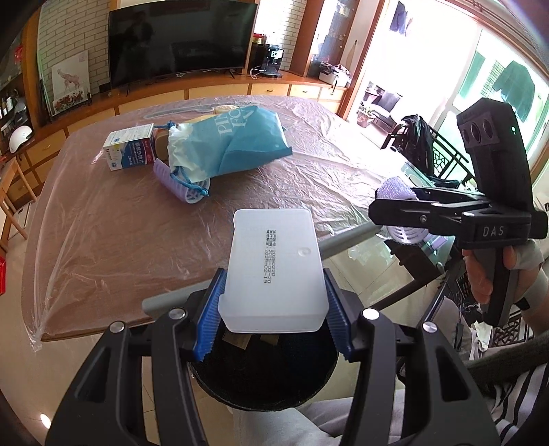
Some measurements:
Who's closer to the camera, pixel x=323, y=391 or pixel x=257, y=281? pixel x=257, y=281
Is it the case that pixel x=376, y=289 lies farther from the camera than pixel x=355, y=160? yes
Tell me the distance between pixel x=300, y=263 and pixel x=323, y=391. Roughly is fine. roughly 101cm
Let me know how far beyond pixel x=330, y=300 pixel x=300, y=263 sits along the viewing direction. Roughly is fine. roughly 2cm
